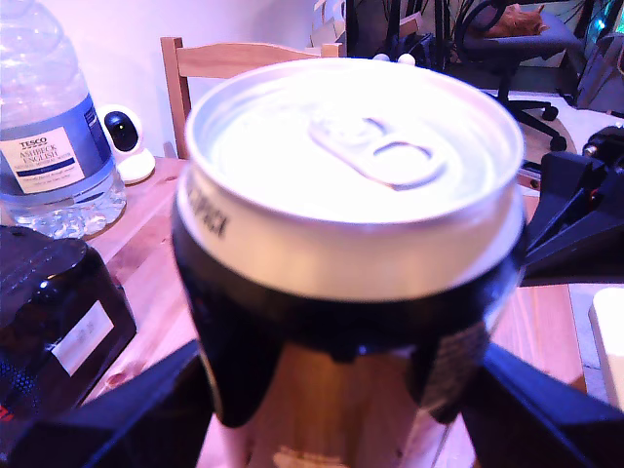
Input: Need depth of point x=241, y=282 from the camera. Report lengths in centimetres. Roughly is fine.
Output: About 7 centimetres
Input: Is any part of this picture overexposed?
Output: Yes, the brightest areas are washed out.
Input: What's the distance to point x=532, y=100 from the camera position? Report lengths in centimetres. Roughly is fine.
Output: About 235 centimetres
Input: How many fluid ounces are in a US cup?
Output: 8 US fluid ounces
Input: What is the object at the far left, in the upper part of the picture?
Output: It's a large clear plastic bottle of Tesco Ashbeck English water with a blue label.
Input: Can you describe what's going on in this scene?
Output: A drinks can is seen very close up, between the dark fingers of a gripper, above a wooden table. Around it are a large plastic water bottle, a small white device with a black face and some black equipment. Behind the table are a wooden chair and an office chair on a pale floor.
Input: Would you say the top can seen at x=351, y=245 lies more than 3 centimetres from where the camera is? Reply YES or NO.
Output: YES
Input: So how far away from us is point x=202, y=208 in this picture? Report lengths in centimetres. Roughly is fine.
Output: About 7 centimetres
